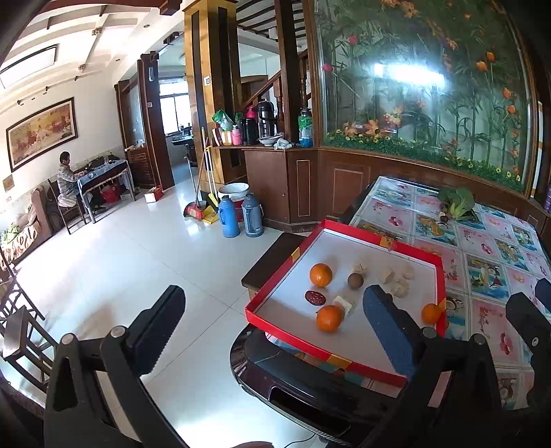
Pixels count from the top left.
Between point (145,159) and point (364,100), the lens is nearest to point (364,100).
From the viewpoint of this photo, point (274,284) is 29.1 centimeters away.
Point (272,129) is at a depth of 164.5 centimeters.
The depth of point (290,264) is 32.1 centimeters.
The Euclidean distance from point (272,129) to point (374,158) measures 87.0 centimeters.
The distance from the camera to point (369,105) is 114.3 centimeters.
